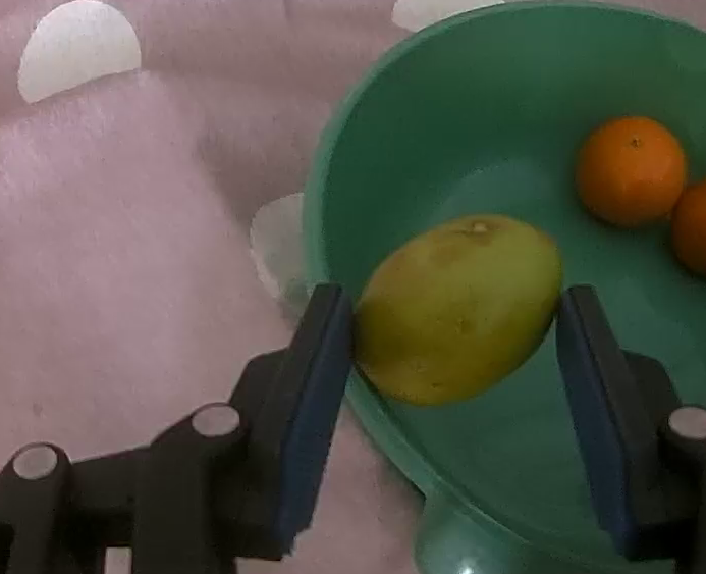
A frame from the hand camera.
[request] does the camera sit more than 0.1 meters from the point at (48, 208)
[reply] Yes.
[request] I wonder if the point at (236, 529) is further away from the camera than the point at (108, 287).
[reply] No.
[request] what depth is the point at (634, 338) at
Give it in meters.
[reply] 0.227 meters.
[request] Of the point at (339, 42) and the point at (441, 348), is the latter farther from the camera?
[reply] No.
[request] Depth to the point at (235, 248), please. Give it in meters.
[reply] Roughly 0.209 meters.
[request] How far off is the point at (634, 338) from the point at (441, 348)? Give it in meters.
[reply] approx 0.145 meters
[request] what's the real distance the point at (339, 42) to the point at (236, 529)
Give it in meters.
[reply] My estimate is 0.277 meters.
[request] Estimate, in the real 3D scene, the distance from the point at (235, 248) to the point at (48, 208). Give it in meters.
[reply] roughly 0.100 meters
